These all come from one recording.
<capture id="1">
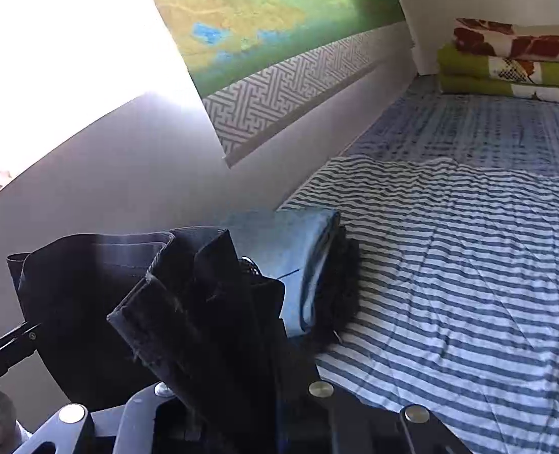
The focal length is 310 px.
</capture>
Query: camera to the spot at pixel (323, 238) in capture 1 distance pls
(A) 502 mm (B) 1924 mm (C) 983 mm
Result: A
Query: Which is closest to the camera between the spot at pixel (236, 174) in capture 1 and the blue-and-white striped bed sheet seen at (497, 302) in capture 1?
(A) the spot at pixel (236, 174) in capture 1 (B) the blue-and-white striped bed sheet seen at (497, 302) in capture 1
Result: B
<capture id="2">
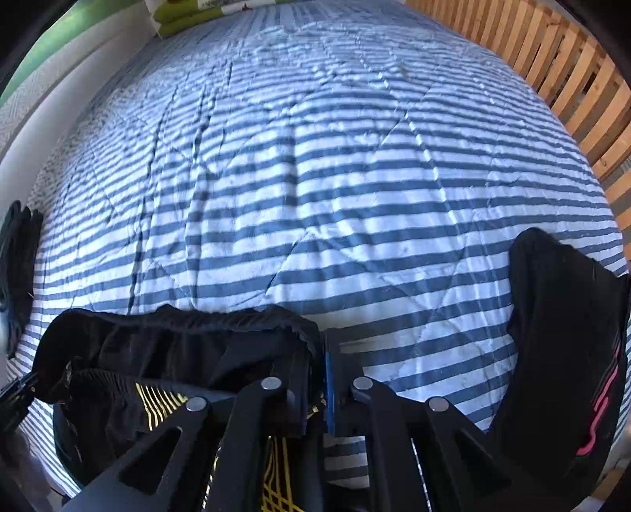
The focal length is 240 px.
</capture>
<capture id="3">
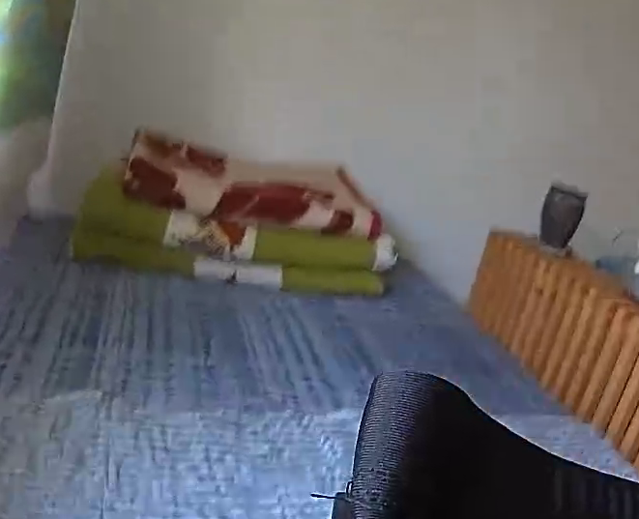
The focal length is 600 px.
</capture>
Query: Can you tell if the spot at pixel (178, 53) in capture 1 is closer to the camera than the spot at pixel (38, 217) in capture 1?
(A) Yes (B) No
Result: B
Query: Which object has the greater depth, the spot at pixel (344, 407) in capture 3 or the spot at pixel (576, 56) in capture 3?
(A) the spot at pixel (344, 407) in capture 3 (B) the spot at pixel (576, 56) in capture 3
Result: B
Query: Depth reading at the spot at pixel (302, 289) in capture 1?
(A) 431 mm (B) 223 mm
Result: A
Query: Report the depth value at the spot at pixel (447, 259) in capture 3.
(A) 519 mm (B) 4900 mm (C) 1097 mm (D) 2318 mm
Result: D
